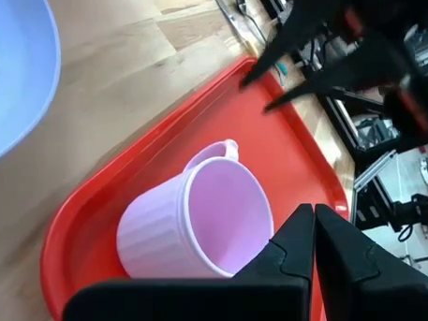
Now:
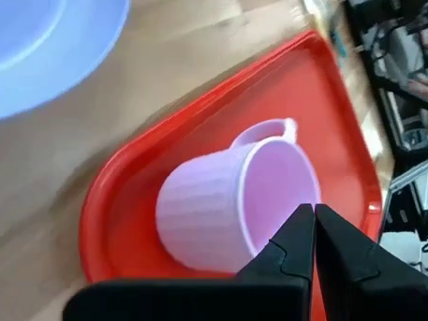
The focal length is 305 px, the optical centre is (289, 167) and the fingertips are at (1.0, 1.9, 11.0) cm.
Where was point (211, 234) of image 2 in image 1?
[168, 254]
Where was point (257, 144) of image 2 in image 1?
[197, 166]
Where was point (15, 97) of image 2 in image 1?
out of view
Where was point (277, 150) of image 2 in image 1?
[219, 168]
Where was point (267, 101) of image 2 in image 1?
[215, 126]
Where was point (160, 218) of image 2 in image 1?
[122, 251]
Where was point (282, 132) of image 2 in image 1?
[224, 152]
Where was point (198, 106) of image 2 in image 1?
[146, 140]
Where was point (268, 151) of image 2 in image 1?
[210, 170]
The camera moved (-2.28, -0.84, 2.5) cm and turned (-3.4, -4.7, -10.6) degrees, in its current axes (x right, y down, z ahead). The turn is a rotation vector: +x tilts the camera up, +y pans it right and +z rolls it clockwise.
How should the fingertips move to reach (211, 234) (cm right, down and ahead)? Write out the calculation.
Same point in image 1: (168, 254)
Lens distortion: small
Without the rotation = (168, 254) rotated by (3.4, 4.7, 10.6) degrees = (186, 212)
Disparity in x = 186 - 211 = -25 px
Pixels from centre = 186 - 289 = -103 px
Depth = (focal length * move right - pixels from centre * move ahead) / disparity = (305 * (-2.28) - (-103) * 2.5) / (-25) = (-695.4 - (-257.5)) / (-25) = -437.9 / (-25) = 17.5 cm
Right of the camera = (x - centre x) * depth / focal length = (211 - 289) * 17.5 / 305 = -4.5 cm
Down from the camera = (y - centre y) * depth / focal length = (234 - 167) * 17.5 / 305 = 3.8 cm
Offset = (right, down, depth) - fingertips = (-4.5, 3.8, 17.5) - (1.0, 1.9, 11.0) = (-5.5, 1.9, 6.5) cm
Between the fingers? no
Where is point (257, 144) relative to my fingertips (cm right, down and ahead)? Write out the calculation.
Same point in image 1: (197, 166)
Lens distortion: small
Without the rotation = (197, 166) rotated by (3.4, 4.7, 10.6) degrees = (227, 134)
Disparity in x = 227 - 257 = -30 px
Pixels from centre = 227 - 289 = -62 px
Depth = (focal length * move right - pixels from centre * move ahead) / disparity = (305 * (-2.28) - (-62) * 2.5) / (-30) = (-695.4 - (-155)) / (-30) = -540.4 / (-30) = 18.0 cm
Right of the camera = (x - centre x) * depth / focal length = (257 - 289) * 18.0 / 305 = -1.9 cm
Down from the camera = (y - centre y) * depth / focal length = (144 - 167) * 18.0 / 305 = -1.4 cm
Offset = (right, down, depth) - fingertips = (-1.9, -1.4, 18.0) - (1.0, 1.9, 11.0) = (-2.9, -3.3, 7.0) cm
Between the fingers? no
